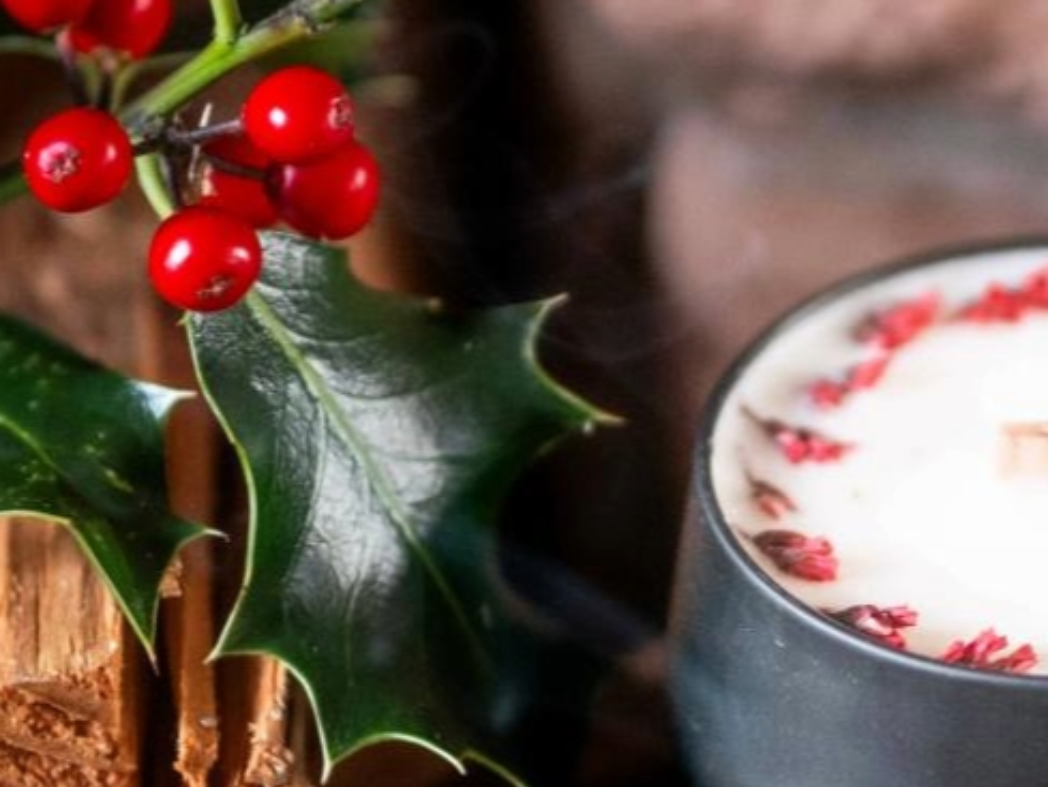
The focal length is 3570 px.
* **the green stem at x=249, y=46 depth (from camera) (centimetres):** 37.7
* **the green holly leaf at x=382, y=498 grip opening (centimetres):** 4.1
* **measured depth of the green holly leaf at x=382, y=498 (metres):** 0.392
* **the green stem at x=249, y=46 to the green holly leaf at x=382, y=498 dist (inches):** 2.1
